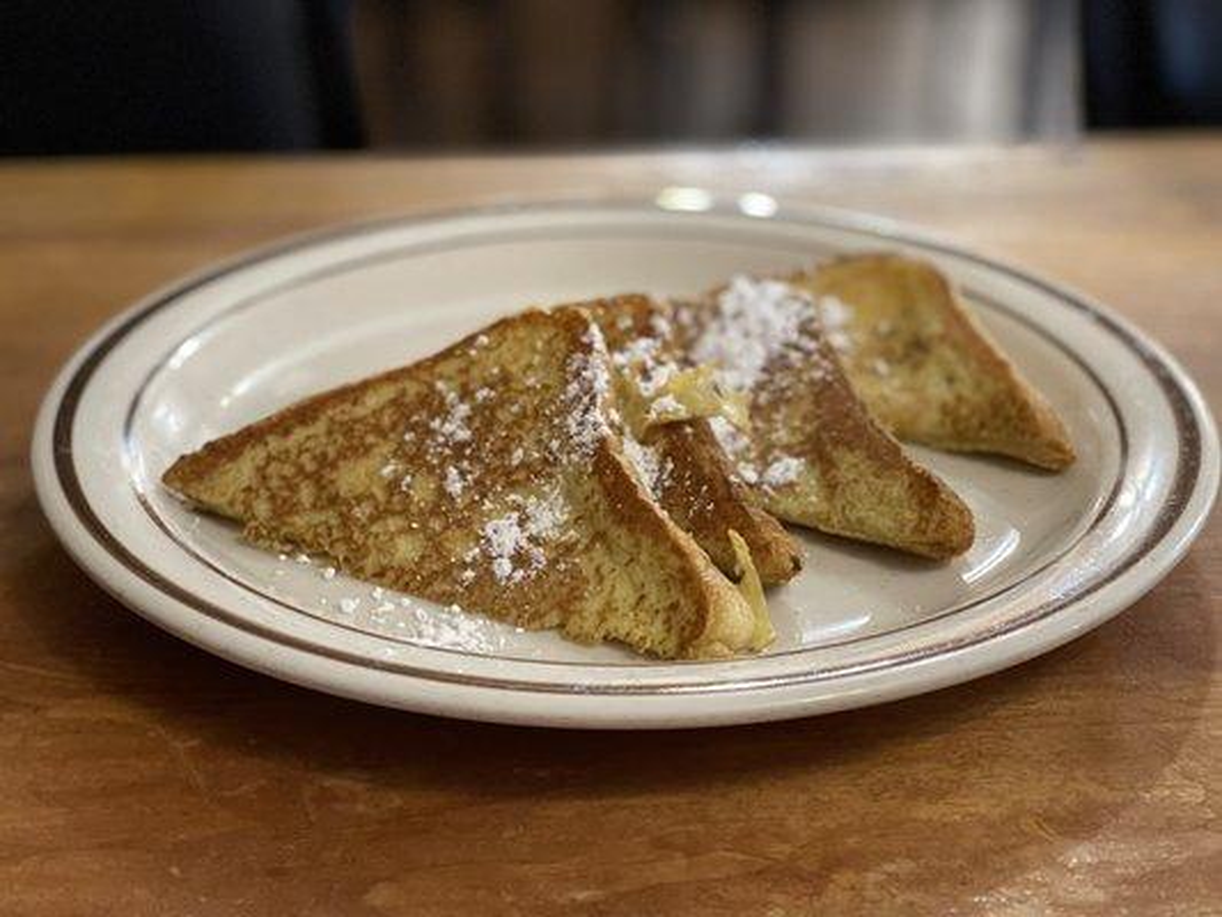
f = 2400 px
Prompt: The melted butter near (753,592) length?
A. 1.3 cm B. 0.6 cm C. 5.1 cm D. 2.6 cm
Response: D.

